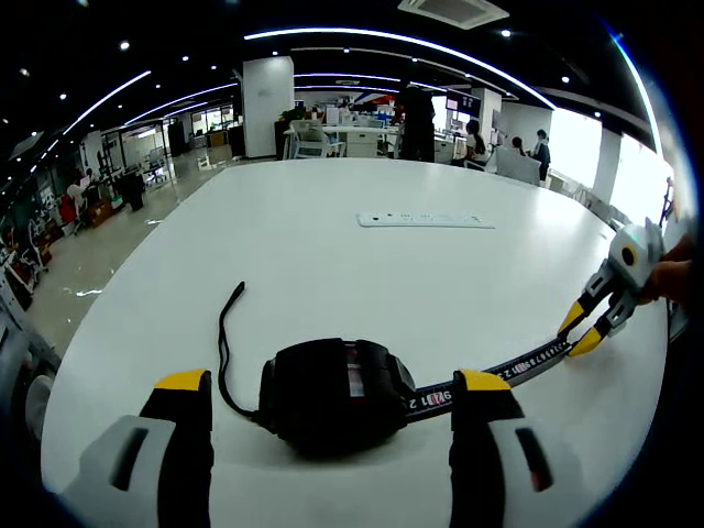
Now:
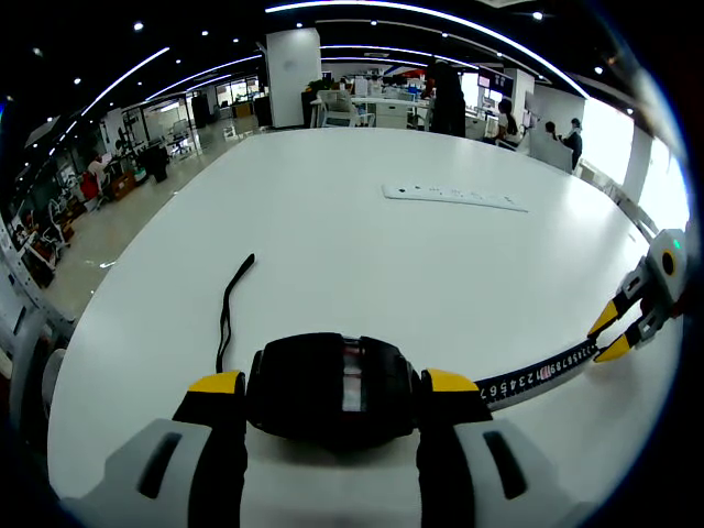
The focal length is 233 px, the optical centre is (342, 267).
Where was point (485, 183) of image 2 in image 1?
[454, 205]
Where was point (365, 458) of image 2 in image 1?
[368, 456]
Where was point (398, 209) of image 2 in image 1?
[374, 235]
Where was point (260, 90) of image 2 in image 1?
[234, 119]
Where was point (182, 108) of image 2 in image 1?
[158, 135]
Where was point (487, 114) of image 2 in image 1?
[455, 136]
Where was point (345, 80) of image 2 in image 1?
[317, 109]
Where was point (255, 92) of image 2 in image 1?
[229, 121]
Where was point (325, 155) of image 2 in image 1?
[301, 186]
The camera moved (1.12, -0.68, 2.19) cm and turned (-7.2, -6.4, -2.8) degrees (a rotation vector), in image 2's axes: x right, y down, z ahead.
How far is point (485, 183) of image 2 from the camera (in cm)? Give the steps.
Same point in image 1: (454, 205)
Lens distortion: too large to triangulate
Depth ≈ 40.8 cm
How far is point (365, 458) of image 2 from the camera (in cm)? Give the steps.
Same point in image 1: (368, 456)
Lens distortion: too large to triangulate
Depth ≈ 10.9 cm
